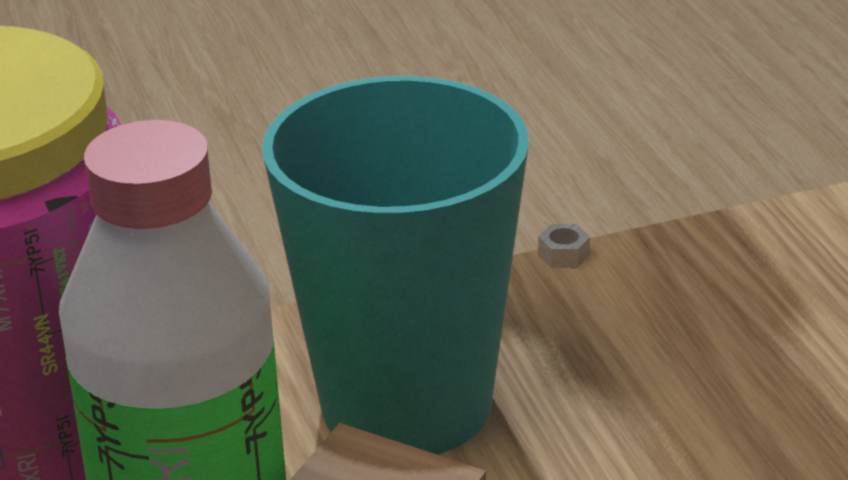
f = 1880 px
From where this photo was taken, how far away is the bottle at (x=168, y=321) (cm)? Number only.
Answer:
46.1
Does the nut at (x=564, y=245) lie beyond 48 centimetres of the camera? Return a boolean.
Answer:
True
Checking: how far is the cup at (x=404, y=268) from my camera right now (cm)? Number only.
Answer:
53.3
Order point (x=130, y=60) and point (x=39, y=349) by distance to the camera: which is closest?
Answer:
point (x=39, y=349)
What's the depth to point (x=836, y=398) (cm)? Number only.
Answer:
60.3
